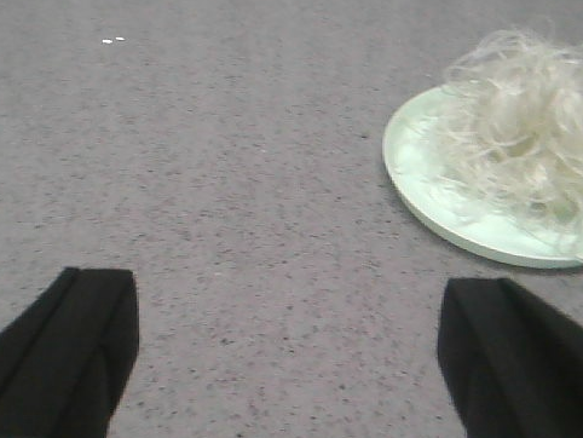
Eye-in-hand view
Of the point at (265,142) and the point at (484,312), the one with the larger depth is the point at (265,142).
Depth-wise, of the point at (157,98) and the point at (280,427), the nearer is the point at (280,427).
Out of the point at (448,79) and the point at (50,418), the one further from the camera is the point at (448,79).
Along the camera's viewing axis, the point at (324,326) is 0.335 m out.
